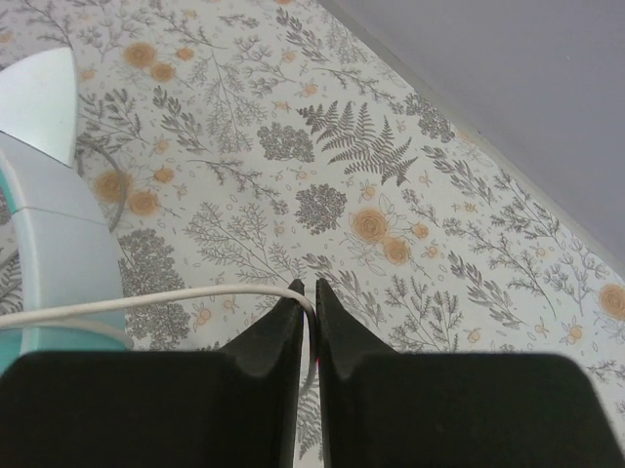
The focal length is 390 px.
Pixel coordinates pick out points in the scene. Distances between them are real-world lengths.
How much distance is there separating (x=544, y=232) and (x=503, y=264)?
71 mm

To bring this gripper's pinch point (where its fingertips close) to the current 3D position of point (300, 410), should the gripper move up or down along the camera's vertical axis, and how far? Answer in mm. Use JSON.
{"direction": "down", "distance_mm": 147}

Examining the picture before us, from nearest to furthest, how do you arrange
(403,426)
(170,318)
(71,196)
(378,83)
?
(403,426), (71,196), (170,318), (378,83)

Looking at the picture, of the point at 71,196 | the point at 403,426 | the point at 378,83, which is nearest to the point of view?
the point at 403,426

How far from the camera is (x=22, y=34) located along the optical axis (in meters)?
0.474

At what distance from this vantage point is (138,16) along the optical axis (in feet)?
1.637

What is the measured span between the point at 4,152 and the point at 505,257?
1.477 feet

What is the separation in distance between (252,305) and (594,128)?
397mm

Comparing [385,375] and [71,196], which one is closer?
[385,375]

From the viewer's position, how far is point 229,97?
1.543 feet

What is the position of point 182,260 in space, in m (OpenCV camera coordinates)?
(-0.137, 0.024, 0.402)

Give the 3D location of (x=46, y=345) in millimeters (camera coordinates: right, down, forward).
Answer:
(-70, 28, 99)

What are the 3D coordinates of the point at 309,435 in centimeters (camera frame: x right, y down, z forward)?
(-0.4, 18.7, 36.1)

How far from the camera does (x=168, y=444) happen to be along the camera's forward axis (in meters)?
0.034

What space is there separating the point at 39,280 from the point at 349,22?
54.3 cm

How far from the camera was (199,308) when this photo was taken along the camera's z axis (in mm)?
389

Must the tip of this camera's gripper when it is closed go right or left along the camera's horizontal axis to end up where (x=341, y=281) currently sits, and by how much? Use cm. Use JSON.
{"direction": "right", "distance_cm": 3.2}

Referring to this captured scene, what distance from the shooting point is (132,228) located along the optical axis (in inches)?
16.08

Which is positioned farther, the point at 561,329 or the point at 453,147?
the point at 453,147

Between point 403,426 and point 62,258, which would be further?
point 62,258

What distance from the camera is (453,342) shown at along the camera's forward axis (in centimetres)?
39.9

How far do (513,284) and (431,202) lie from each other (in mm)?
129

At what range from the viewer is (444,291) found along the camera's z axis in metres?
0.417

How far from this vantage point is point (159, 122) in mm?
452

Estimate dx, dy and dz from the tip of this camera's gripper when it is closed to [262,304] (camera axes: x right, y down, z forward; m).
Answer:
(-0.051, 0.049, 0.247)

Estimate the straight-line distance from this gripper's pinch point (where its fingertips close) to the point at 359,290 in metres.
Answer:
0.267

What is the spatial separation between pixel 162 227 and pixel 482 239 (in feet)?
1.177
